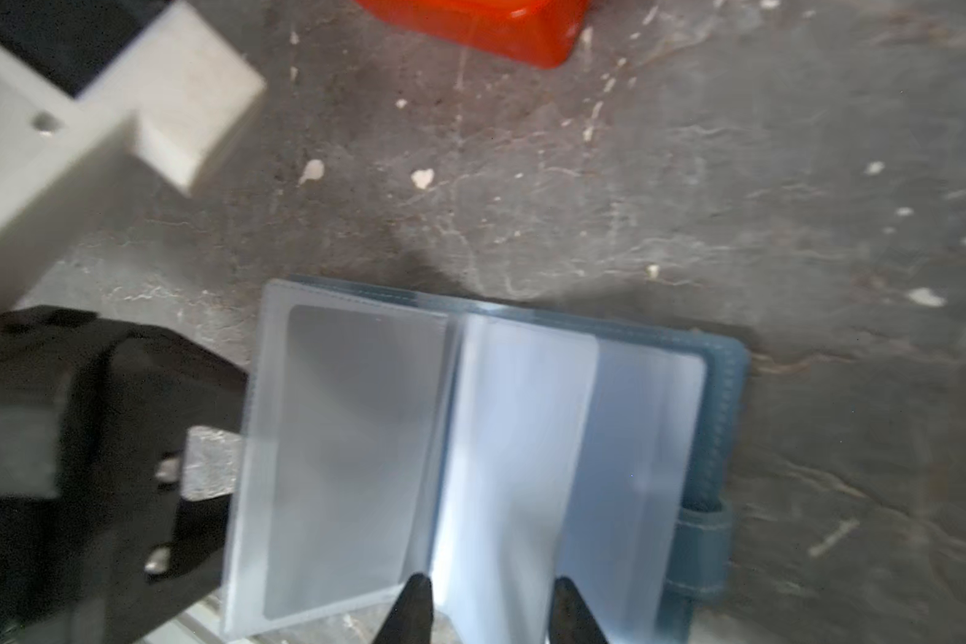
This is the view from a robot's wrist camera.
* **tool tip to the small orange tray located at column 522, row 25 along axis:** 6.3 centimetres
* **the small orange tray located at column 522, row 25 sideways distance from gripper:** Right 1.0 centimetres
* **vertical TCP jog to the small orange tray located at column 522, row 25 in wrist frame:** Up 11.1 centimetres
